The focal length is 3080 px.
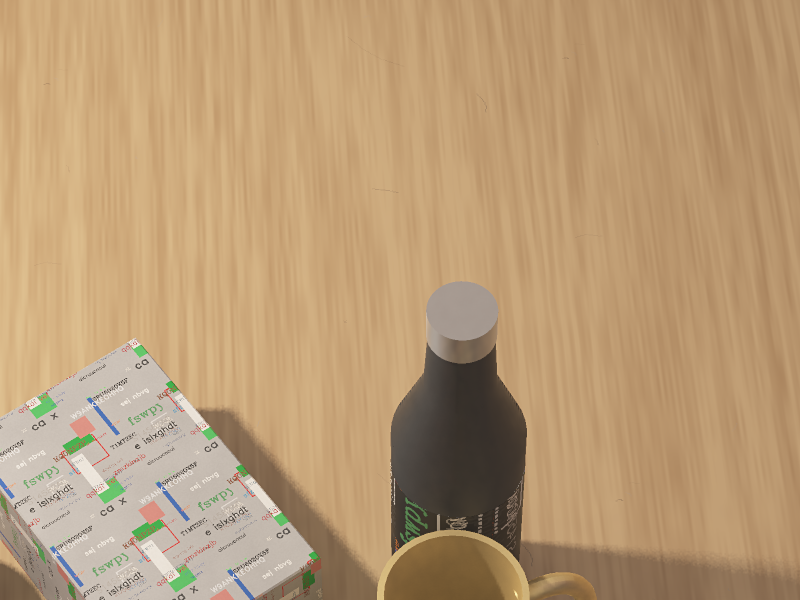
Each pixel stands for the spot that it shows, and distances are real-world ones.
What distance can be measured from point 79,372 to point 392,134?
252 millimetres

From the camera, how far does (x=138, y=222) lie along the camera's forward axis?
5.216 ft

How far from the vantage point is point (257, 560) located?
4.594 ft

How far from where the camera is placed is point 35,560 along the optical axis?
1437 mm

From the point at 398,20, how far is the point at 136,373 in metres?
0.306

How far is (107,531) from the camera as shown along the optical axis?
1409 millimetres

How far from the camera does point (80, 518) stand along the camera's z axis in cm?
141.3

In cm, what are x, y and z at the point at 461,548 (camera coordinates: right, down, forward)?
(2.7, 11.0, 136.5)

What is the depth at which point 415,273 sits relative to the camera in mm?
1571

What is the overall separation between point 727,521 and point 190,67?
1.285 ft

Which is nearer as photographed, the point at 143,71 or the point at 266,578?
the point at 266,578

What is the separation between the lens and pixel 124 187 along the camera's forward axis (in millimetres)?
1603

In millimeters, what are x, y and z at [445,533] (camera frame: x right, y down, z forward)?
(20, 103, 1357)

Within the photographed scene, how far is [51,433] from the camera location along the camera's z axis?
144.0 cm

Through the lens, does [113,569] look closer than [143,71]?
Yes

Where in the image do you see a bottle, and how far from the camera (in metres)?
[459, 430], 1.316 metres

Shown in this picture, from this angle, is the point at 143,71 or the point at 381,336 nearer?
the point at 381,336

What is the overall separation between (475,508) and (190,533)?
0.468ft
